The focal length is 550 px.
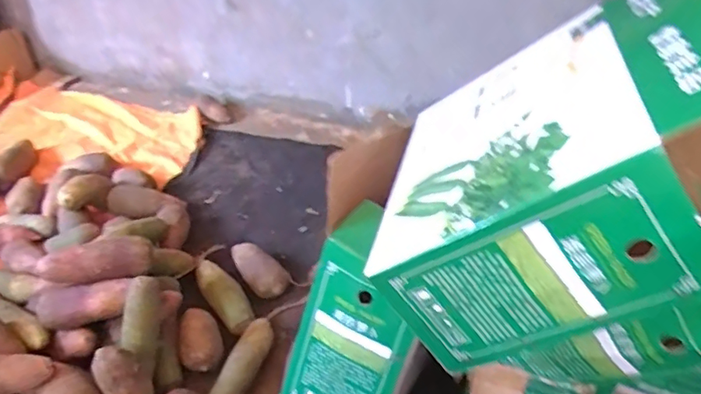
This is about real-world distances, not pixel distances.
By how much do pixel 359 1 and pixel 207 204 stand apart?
0.581 m

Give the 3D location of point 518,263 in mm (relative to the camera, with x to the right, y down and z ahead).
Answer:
(135, 53, 440)

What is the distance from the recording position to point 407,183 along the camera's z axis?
1.941 feet

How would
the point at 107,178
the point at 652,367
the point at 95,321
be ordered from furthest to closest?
the point at 107,178, the point at 95,321, the point at 652,367

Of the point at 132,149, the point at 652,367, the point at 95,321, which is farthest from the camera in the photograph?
the point at 132,149

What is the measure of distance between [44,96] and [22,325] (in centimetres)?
84.5

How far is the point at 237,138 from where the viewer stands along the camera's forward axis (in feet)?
4.724

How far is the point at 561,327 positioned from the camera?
0.460 meters

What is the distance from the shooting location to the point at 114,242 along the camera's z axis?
87.7 cm

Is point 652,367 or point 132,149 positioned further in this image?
point 132,149

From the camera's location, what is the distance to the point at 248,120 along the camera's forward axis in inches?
58.72

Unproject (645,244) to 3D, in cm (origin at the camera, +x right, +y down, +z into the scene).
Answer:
(21.2, 3.4, 39.6)

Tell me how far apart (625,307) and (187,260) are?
2.625 ft

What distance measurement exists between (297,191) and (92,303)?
541mm

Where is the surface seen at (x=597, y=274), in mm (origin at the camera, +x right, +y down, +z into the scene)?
(189, 59, 422)

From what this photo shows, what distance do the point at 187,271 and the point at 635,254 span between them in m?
0.836

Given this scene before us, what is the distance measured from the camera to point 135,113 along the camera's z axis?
1486mm

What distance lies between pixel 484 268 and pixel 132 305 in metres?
0.616

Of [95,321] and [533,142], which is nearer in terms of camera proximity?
[533,142]

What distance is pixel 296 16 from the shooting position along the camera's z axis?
4.348ft

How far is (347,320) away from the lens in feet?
2.127

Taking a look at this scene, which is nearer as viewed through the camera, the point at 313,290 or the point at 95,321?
the point at 313,290

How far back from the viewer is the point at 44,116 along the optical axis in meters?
1.417
